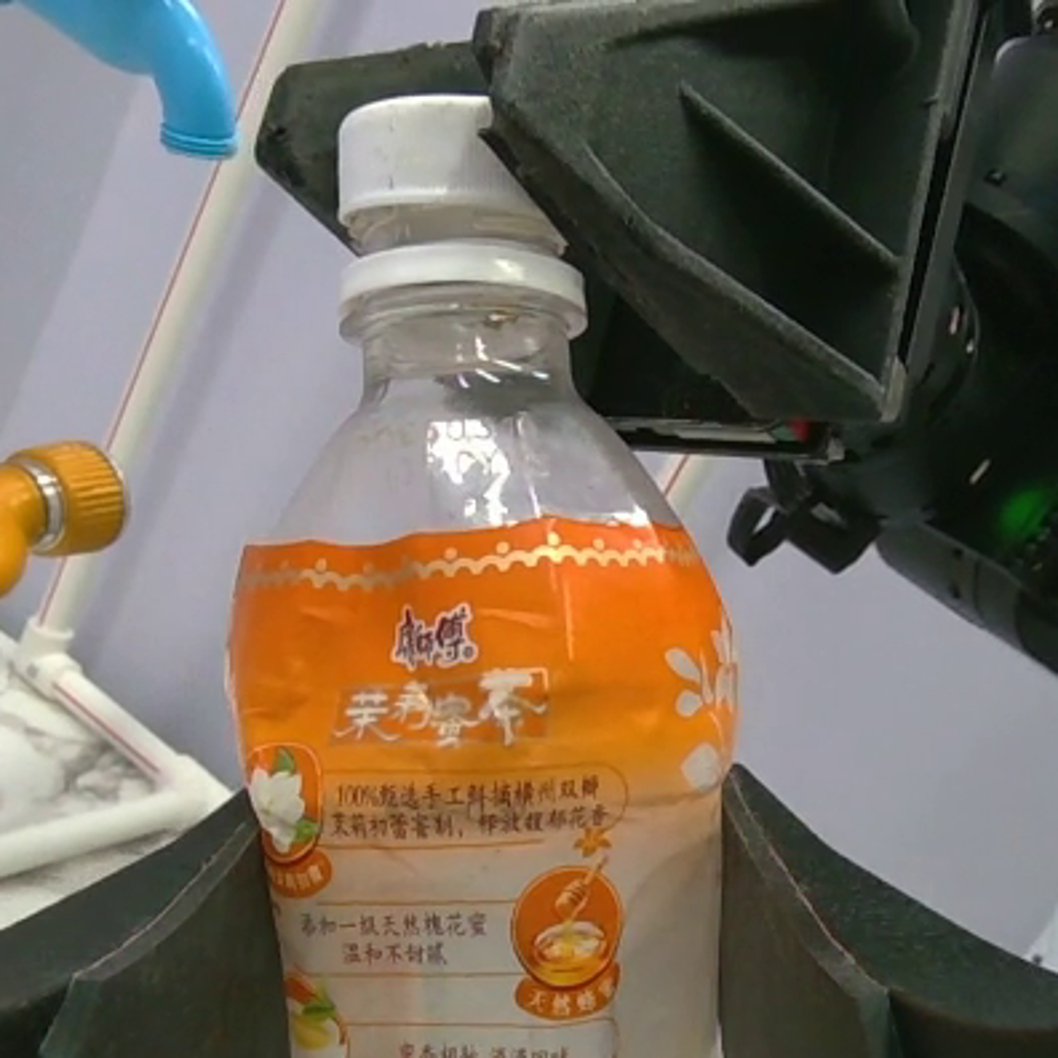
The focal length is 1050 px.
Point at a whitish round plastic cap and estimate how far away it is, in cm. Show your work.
Pixel: (410, 153)
Edge pixels: (448, 207), (455, 98)
Span in pixels = sqrt((455 - 448)^2 + (207 - 98)^2) = 109 px
Actual span: about 1.2 cm
Distance from the camera = focal length * actual span / span in pixels = 1050 * 1.2 / 109 = 11.6 cm
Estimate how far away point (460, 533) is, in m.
0.108
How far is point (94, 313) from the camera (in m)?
0.826
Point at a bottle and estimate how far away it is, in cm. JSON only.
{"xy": [482, 653], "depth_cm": 10.4}
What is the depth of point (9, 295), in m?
0.793
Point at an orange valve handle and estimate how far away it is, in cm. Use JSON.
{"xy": [54, 500], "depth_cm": 34.2}
